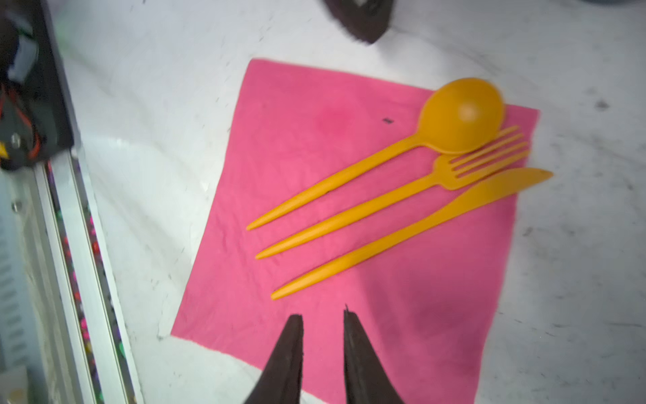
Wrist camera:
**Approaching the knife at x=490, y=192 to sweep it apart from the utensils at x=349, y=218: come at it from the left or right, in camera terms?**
Left.

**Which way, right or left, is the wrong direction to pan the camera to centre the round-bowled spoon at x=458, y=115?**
Left.

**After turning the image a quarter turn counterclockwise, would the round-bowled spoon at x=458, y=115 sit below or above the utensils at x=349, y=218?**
Above.

